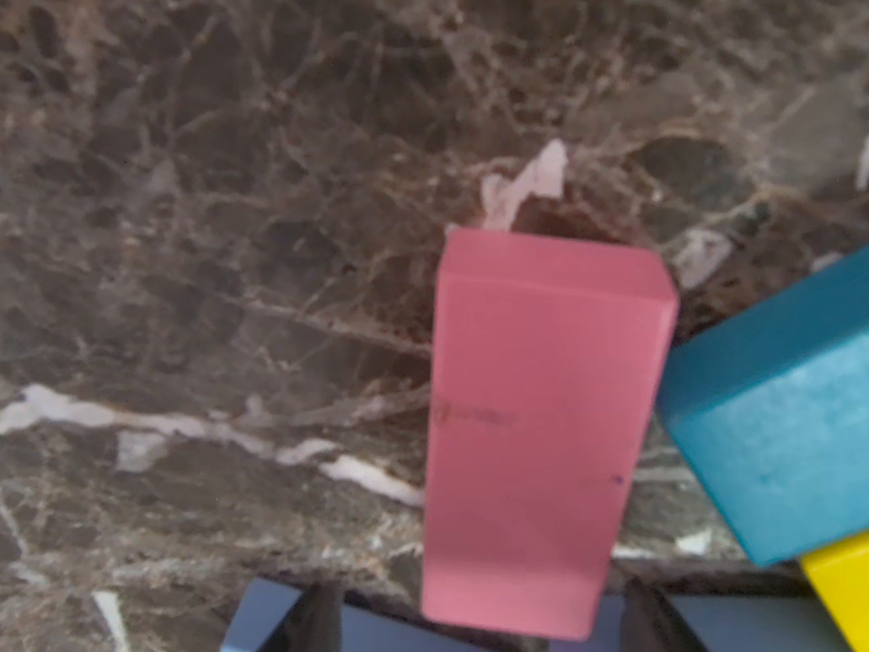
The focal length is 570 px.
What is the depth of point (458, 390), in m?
0.074
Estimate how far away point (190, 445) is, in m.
0.103
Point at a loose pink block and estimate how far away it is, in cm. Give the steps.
Pixel: (539, 432)
Edge pixels: (431, 424), (640, 448)
Size in pixels = sqrt((640 - 431)^2 + (448 - 424)^2) = 210 px
True size: about 2.8 cm
Distance = focal length * true size / size in pixels = 570 * 2.8 / 210 = 7.6 cm
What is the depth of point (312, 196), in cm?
8.0
